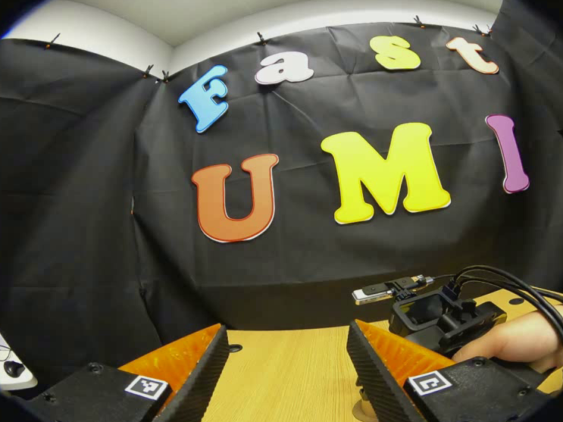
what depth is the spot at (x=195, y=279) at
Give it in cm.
67.3 cm
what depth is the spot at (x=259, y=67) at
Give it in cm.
82.1 cm
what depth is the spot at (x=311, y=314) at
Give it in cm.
61.2 cm
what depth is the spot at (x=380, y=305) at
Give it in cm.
58.1 cm
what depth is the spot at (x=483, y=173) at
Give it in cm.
54.4 cm
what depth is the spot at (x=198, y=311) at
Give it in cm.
67.0 cm
